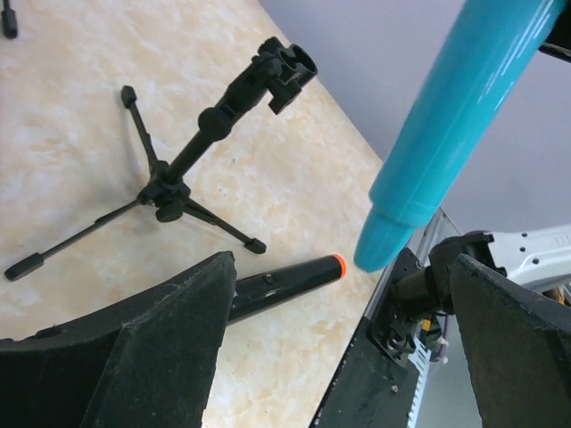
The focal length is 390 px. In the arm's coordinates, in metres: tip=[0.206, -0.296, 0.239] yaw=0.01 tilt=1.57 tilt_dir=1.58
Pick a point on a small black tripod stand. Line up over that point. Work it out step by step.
Small black tripod stand: at (281, 70)
Going straight down, the gripper lands at: (131, 389)
Error right in the image: about -0.026 m (measured in the arm's xy plane; from this camera angle, the point appears right of the landing spot)
Error up in the image: about 0.147 m
Image right, in the arm's axes = (cos(yaw), sin(yaw)) = (cos(0.01), sin(0.01)) = (1.000, 0.010)
Image up, in the arm's axes = (-sin(yaw), cos(yaw)) = (-0.010, 1.000)
Move = error right * image right + error up * image up = -0.026 * (1.000, 0.010) + 0.147 * (-0.010, 1.000) = (-0.027, 0.147) m
Target = tip + move = (0.206, -0.296) + (-0.027, 0.147) = (0.179, -0.149) m
Length of the move = sqrt((-0.027)^2 + 0.147^2) = 0.149 m
Lined up already (within 0.02 m)? 0.149 >= 0.02, so no
